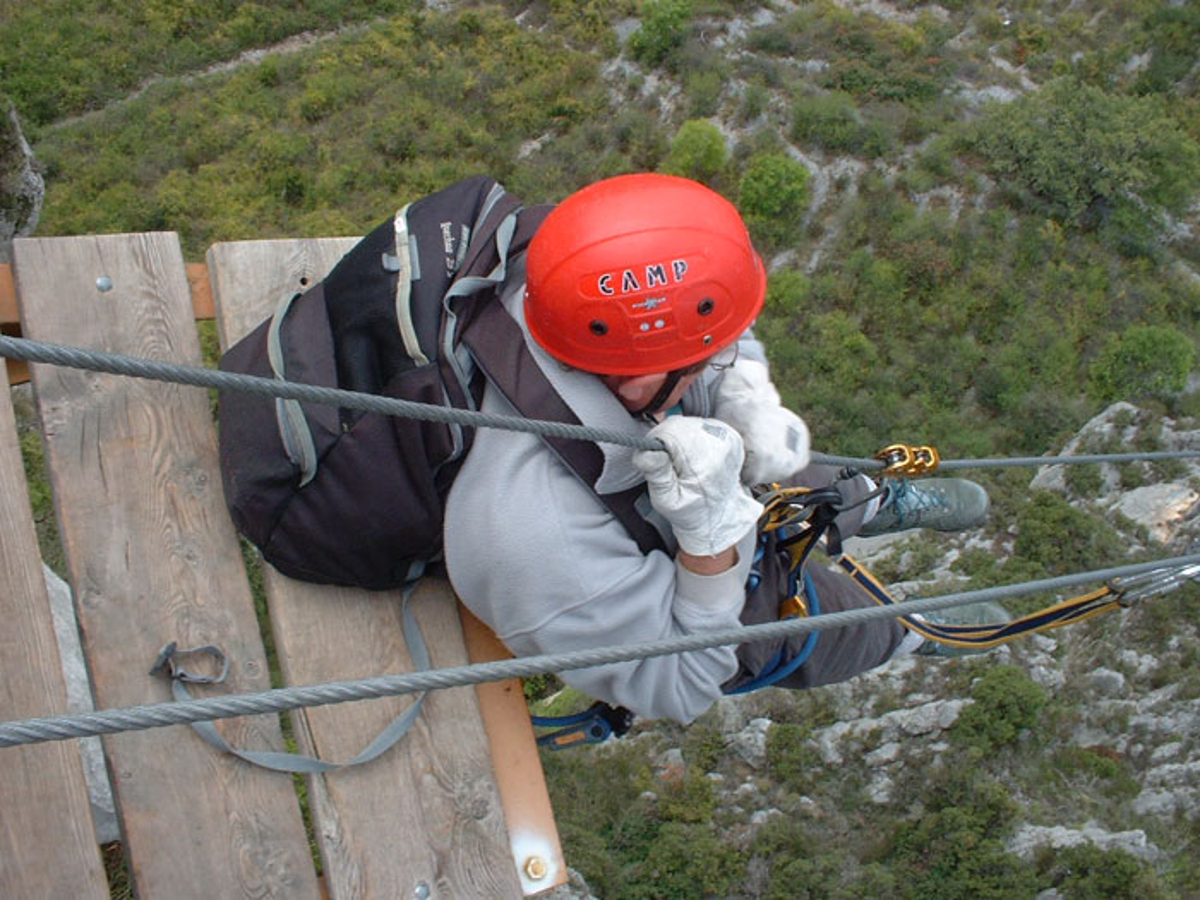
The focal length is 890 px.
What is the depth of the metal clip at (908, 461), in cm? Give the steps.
Edges: (876, 459), (939, 455)
True span ≈ 22.0 cm
Span in the image = √((939 - 876)² + (459 - 455)²) = 63 px
Distance = focal length · true span / span in the image = 890 · 22.0 / 63 = 310.8 cm
